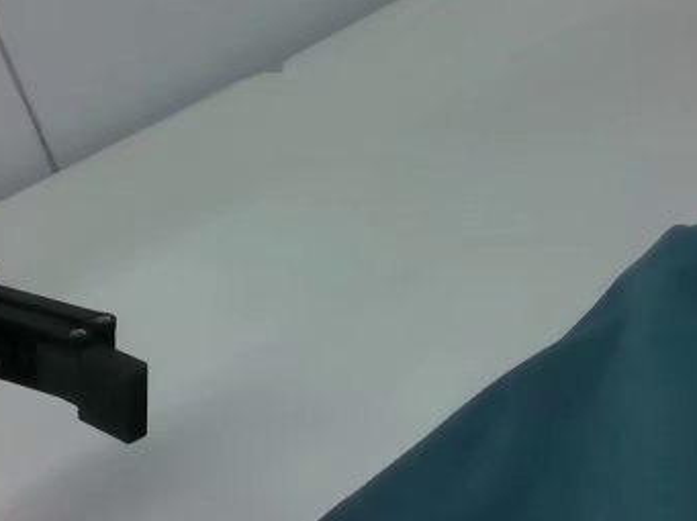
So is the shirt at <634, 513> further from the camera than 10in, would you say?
Yes.
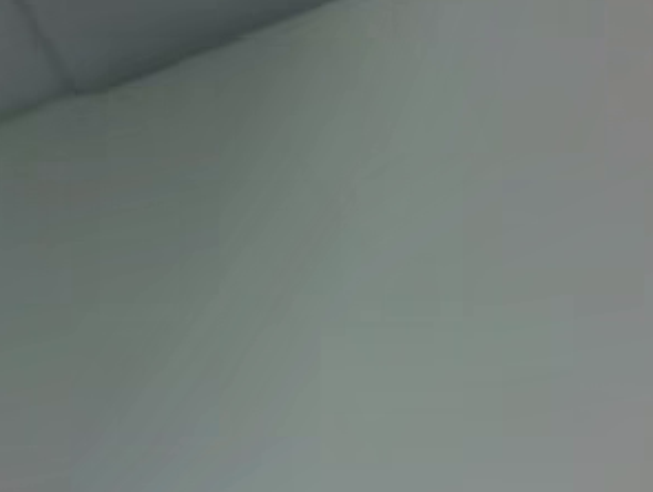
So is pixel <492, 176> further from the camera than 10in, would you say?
Yes.
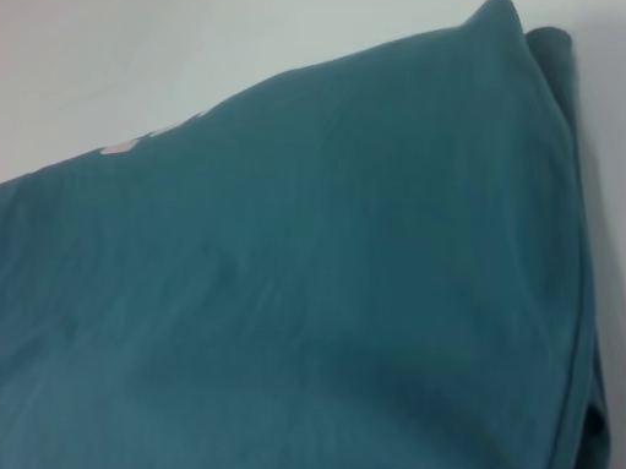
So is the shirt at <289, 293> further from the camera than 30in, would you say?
No.
